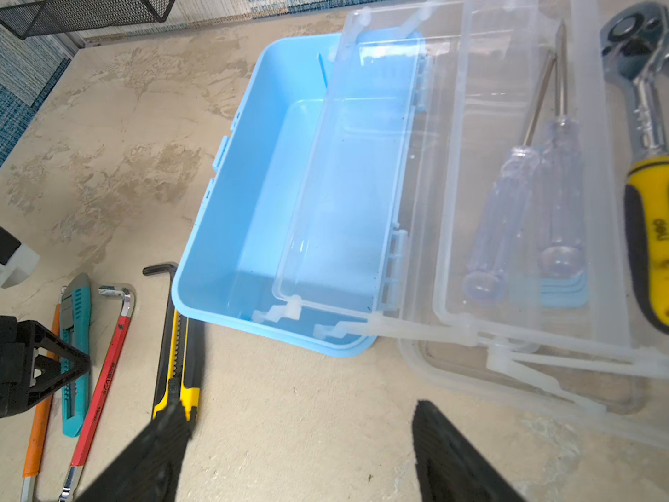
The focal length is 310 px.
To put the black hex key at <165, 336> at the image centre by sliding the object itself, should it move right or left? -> right
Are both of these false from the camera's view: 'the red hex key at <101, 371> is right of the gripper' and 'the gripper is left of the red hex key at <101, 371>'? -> yes
